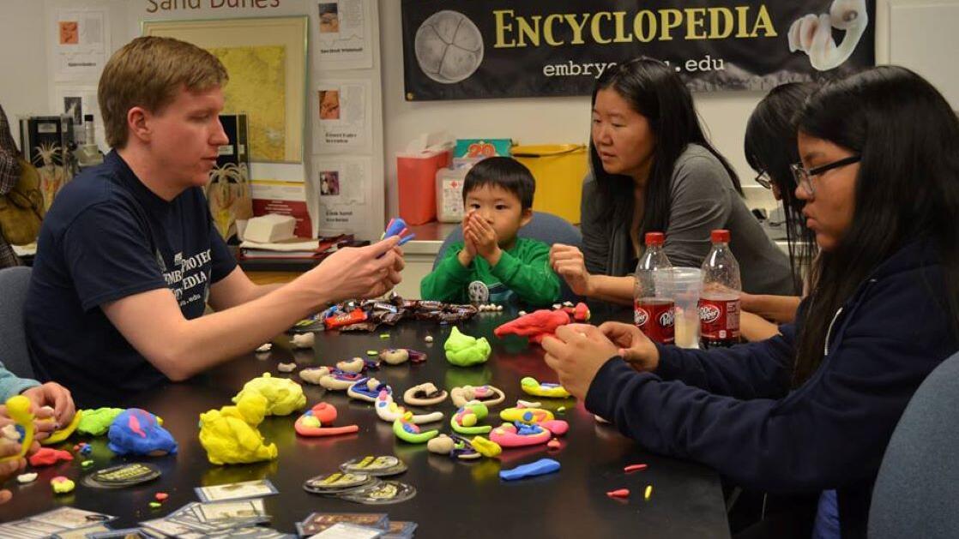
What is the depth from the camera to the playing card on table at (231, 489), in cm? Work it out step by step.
Opposite edges: (196, 495), (276, 487)
True span parallel to the image plane ≈ 10.9 cm
Span in pixels = √((276 − 196)² + (495 − 487)²) = 80 px
Focal length ≈ 1090 px
Depth = focal length × true span / span in pixels = 1090 × 10.9 / 80 = 148.5 cm
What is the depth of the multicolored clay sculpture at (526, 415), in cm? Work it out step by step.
Opposite edges: (499, 414), (554, 416)
True span parallel to the image plane ≈ 9.1 cm
Span in pixels = √((554 − 499)² + (416 − 414)²) = 55 px
Depth = focal length × true span / span in pixels = 1090 × 9.1 / 55 = 180.3 cm
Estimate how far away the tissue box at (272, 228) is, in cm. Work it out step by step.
Opposite edges: (244, 229), (295, 229)
True span parallel to the image plane ≈ 21.7 cm
Span in pixels = 295 − 244 = 51 px
Depth = focal length × true span / span in pixels = 1090 × 21.7 / 51 = 463.8 cm
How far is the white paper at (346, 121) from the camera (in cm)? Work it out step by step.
Opposite edges: (343, 80), (343, 153)
True span parallel to the image plane ≈ 32.4 cm
Span in pixels = 153 − 80 = 73 px
Depth = focal length × true span / span in pixels = 1090 × 32.4 / 73 = 483.8 cm
